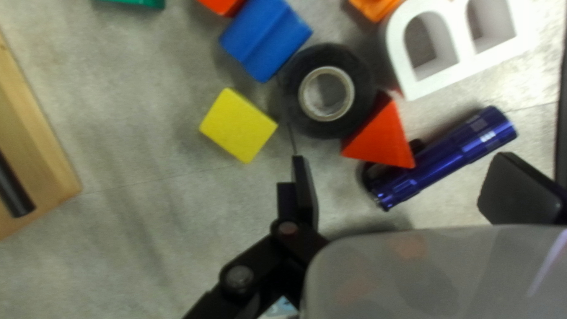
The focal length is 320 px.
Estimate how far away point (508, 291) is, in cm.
6.6
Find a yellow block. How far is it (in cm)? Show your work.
Location: (237, 125)
Edge pixels: (212, 106), (263, 144)
Size in pixels = sqrt((263 - 212)**2 + (144 - 106)**2) = 64 px
Physical size ~ 3.9 cm
Depth = focal length * physical size / size in pixels = 320 * 3.9 / 64 = 19.5 cm
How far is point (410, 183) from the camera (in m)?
0.205
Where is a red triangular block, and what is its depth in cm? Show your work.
Location: (376, 145)
Edge pixels: (342, 154), (404, 133)
Size in pixels = sqrt((404 - 342)**2 + (154 - 133)**2) = 65 px
Physical size ~ 3.6 cm
Depth = focal length * physical size / size in pixels = 320 * 3.6 / 65 = 17.7 cm
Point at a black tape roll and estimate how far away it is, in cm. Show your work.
Location: (331, 121)
Edge pixels: (325, 43), (332, 138)
Size in pixels = sqrt((332 - 325)**2 + (138 - 43)**2) = 95 px
Physical size ~ 5.4 cm
Depth = focal length * physical size / size in pixels = 320 * 5.4 / 95 = 18.2 cm
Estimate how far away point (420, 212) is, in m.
0.235
